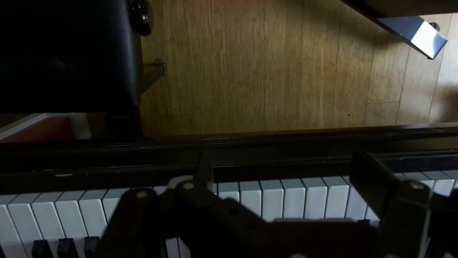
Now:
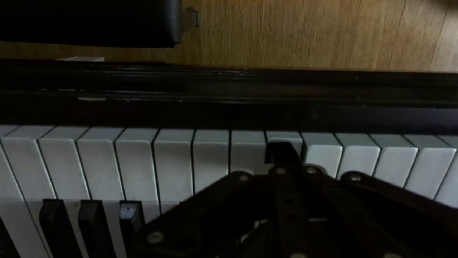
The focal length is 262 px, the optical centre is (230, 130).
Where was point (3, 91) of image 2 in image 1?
[8, 174]
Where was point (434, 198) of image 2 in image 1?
[283, 219]
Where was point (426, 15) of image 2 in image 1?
[357, 54]
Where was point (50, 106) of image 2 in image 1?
[38, 181]
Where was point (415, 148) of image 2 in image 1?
[260, 190]
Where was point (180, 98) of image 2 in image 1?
[119, 170]
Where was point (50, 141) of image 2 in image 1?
[38, 204]
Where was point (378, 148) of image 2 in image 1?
[237, 192]
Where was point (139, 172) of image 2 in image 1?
[95, 218]
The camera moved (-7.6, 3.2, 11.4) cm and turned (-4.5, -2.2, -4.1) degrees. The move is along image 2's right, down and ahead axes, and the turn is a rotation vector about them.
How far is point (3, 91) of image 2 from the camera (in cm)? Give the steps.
In image 1: (8, 174)
Lens distortion: small
With the camera's turn undone = (8, 174) rotated by (4.5, 2.2, 4.1) degrees = (25, 137)
Parallax in y = 137 - 91 = 46 px
Pixels from centre = 137 - 130 = 7 px
Depth = (focal length × move down - pixels from centre × move ahead) / parallax = (262 × 3.2 - 7 × 11.4) / 46 = (838.4 - 79.8) / 46 = 758.6 / 46 = 16.5 cm
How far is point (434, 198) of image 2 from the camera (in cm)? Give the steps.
In image 1: (283, 219)
Lens distortion: small
With the camera's turn undone = (283, 219) rotated by (4.5, 2.2, 4.1) degrees = (286, 201)
Parallax in x = 286 - 434 = -148 px
Pixels from centre = 286 - 230 = 56 px
Depth = (focal length × move right - pixels from centre × move ahead) / parallax = (262 × (-7.6) - 56 × 11.4) / (-148) = (-1991.2 - 638.4) / (-148) = -2629.6 / (-148) = 17.8 cm
